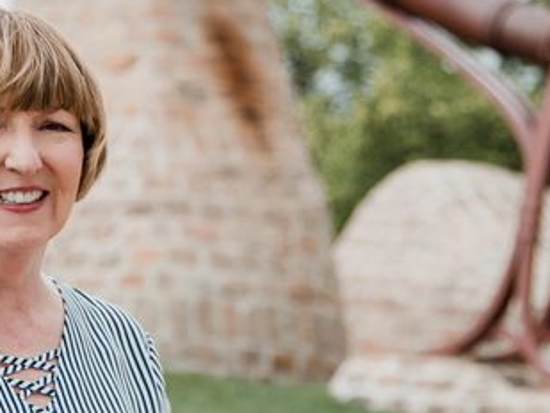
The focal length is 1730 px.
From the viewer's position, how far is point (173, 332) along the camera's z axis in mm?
12280

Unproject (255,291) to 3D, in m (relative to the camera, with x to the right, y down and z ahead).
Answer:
(-0.15, 0.63, 12.87)

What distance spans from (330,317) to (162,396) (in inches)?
436

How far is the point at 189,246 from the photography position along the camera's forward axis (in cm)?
1265

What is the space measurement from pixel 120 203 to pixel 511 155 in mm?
15342

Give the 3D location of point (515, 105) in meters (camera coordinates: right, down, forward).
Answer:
(1.74, -0.73, 12.40)

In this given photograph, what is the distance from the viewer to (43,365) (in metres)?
2.21

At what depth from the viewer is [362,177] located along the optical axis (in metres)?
28.3

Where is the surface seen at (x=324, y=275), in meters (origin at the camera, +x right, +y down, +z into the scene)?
(0.39, 0.54, 13.53)

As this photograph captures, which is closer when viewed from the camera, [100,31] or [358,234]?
[100,31]

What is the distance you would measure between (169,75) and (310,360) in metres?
2.41

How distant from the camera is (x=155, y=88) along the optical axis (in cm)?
1302

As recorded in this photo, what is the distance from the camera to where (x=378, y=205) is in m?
17.1

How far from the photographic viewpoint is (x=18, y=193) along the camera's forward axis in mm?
2149

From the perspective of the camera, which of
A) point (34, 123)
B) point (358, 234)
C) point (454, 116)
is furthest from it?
point (454, 116)

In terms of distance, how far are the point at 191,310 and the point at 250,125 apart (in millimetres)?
1808

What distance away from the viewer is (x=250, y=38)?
13.8 m

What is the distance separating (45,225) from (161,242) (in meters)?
10.4

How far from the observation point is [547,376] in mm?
11568

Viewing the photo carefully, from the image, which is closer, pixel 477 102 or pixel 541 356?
pixel 541 356

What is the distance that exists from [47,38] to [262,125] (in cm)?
1152

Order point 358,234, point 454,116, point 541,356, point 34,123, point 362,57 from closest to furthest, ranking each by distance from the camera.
point 34,123 → point 541,356 → point 358,234 → point 454,116 → point 362,57

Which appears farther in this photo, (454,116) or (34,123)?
(454,116)
